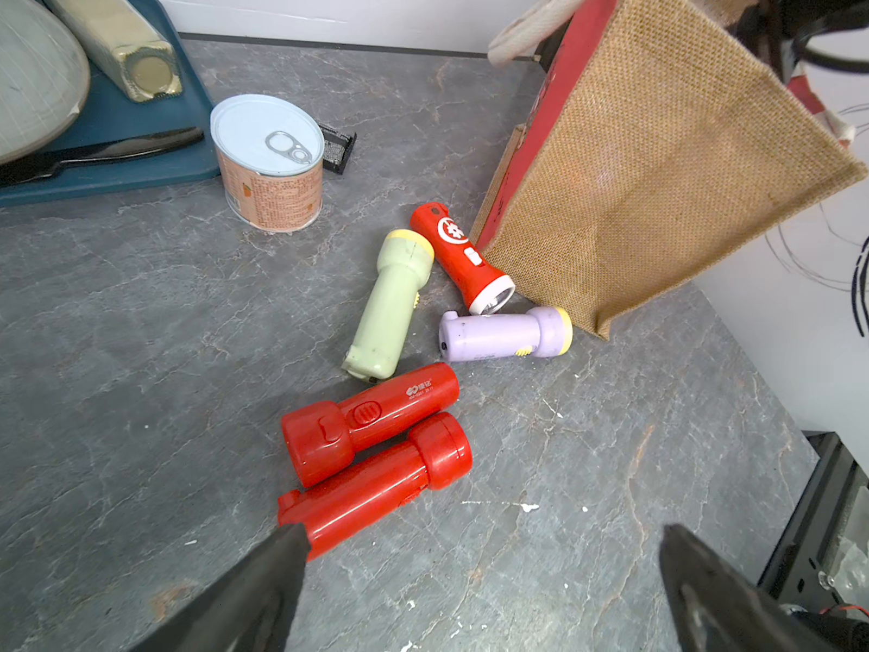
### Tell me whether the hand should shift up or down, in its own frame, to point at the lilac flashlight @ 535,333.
down

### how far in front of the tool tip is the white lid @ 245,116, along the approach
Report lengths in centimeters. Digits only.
24.8

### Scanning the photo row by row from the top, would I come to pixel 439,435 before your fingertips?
yes

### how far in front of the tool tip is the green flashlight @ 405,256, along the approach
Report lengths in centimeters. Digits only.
23.1

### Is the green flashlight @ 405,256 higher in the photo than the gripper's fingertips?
yes

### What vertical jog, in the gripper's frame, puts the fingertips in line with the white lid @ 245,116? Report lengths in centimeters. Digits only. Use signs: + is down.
-9.8

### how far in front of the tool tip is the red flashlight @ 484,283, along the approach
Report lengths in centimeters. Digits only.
24.4

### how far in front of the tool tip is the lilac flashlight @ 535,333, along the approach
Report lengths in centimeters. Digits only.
23.1

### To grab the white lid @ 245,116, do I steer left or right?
left

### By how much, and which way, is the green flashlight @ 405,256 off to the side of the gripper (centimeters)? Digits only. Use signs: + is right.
-6.3

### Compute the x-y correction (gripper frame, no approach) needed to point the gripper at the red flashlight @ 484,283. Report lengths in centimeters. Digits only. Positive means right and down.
(0.2, 2.5)

